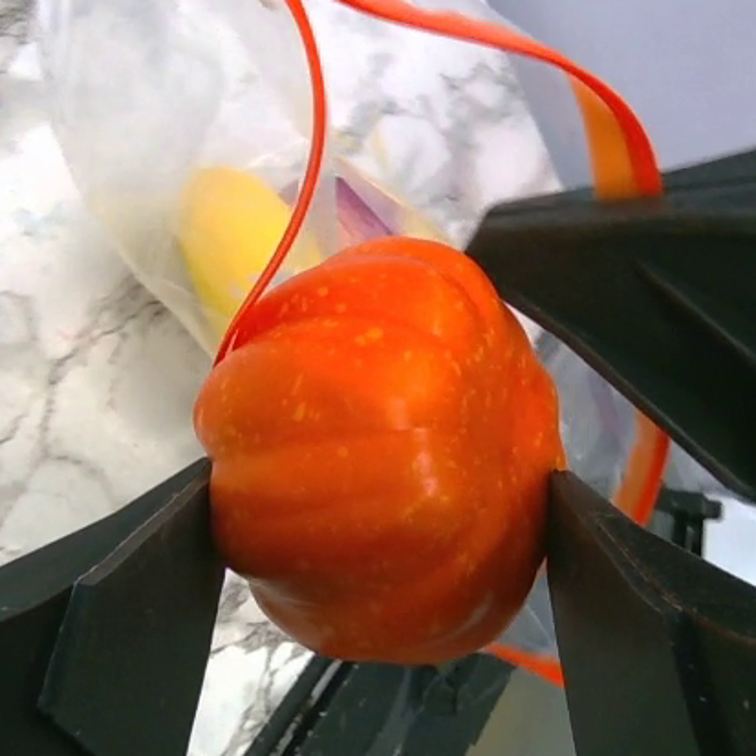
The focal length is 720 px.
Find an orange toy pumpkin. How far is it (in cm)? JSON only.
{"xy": [378, 416], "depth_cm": 11.1}
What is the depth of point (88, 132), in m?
0.309
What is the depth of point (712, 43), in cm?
51.3
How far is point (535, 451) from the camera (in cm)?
13.6
